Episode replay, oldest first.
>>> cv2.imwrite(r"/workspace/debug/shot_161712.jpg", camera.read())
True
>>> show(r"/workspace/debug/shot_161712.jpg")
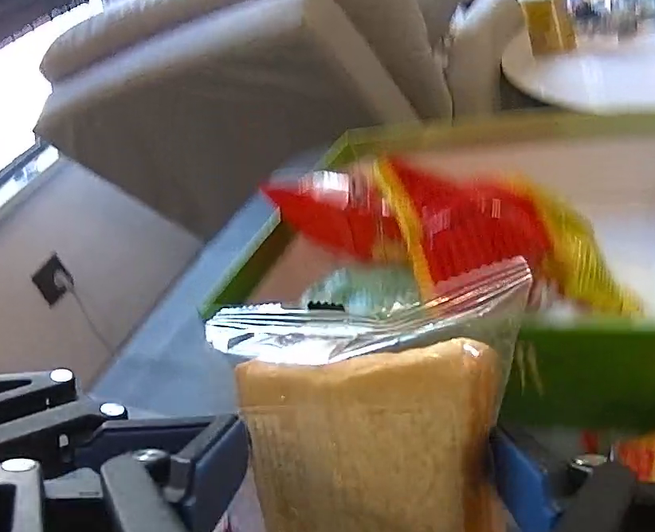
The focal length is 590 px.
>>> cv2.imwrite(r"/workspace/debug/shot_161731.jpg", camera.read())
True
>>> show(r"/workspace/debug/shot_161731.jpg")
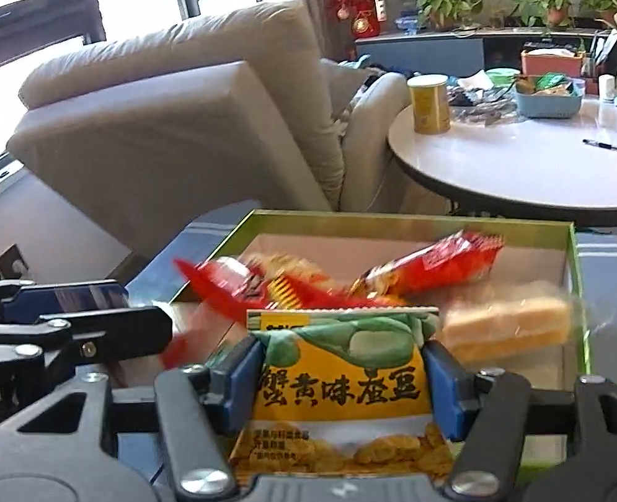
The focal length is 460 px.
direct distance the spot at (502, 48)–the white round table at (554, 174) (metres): 1.681
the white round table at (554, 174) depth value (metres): 0.704
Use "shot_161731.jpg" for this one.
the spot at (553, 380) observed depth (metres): 0.268
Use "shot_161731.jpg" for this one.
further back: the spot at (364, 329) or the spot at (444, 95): spot at (444, 95)
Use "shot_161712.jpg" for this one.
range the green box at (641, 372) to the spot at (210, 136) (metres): 0.679
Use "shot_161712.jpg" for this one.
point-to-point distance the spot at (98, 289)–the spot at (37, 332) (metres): 0.191
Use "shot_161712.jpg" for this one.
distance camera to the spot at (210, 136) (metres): 0.786
